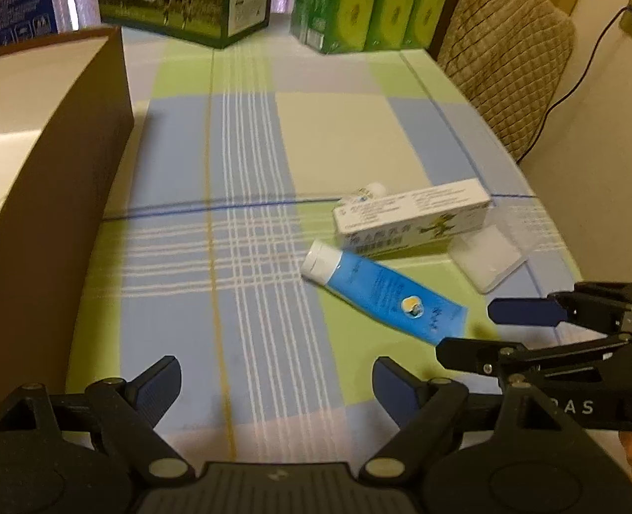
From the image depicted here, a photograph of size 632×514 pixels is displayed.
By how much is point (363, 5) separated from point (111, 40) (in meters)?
0.361

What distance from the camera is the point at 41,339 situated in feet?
0.553

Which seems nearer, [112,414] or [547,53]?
[112,414]

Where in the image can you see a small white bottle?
(369, 192)

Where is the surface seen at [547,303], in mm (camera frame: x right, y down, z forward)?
(143, 27, 195)

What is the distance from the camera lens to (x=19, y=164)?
28.7 centimetres

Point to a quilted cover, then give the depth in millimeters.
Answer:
[506, 51], 646 millimeters

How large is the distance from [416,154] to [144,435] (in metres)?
0.391

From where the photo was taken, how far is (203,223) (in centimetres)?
29.0

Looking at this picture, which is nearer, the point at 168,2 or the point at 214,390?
the point at 214,390

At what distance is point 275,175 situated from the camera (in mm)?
334

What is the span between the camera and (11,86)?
258mm

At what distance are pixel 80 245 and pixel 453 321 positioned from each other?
0.288 metres

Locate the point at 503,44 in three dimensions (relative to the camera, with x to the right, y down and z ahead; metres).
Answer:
(0.411, -0.452, 0.624)

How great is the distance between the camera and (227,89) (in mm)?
399

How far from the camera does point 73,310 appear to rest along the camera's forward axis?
21.9 cm

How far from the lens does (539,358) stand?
142mm

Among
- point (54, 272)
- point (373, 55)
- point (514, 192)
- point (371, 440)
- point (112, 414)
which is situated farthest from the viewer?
point (373, 55)

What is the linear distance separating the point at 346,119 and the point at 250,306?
0.834ft
